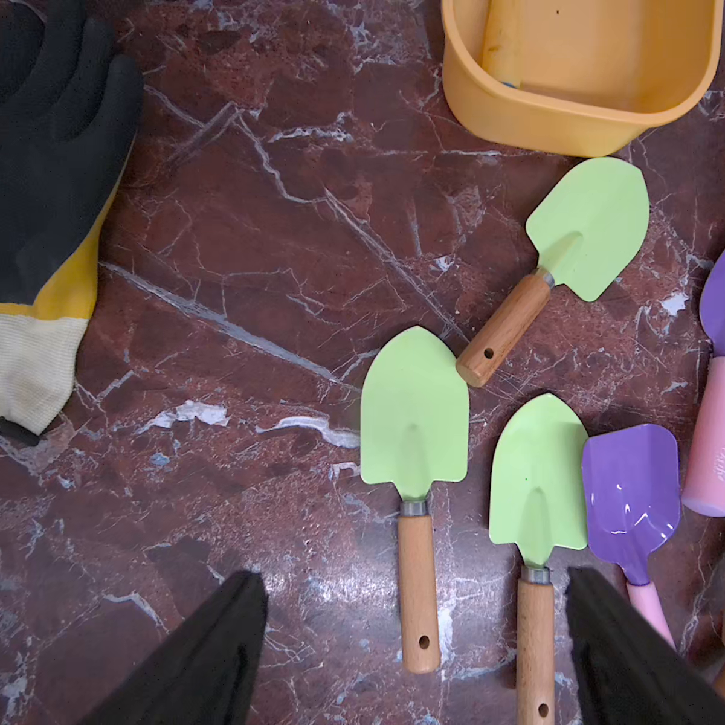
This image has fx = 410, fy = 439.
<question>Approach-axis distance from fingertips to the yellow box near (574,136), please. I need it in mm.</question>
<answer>223 millimetres</answer>
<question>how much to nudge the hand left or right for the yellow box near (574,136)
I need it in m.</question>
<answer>0.102 metres to the right</answer>
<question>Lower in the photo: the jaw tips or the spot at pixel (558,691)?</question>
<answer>The spot at pixel (558,691)</answer>
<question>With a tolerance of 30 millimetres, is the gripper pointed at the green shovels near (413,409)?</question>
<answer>No</answer>
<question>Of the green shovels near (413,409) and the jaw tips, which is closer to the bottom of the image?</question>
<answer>The jaw tips</answer>
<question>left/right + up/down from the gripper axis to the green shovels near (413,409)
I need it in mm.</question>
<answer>1 millimetre to the right / 61 millimetres down</answer>
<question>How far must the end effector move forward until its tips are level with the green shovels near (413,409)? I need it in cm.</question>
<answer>16.6 centimetres</answer>
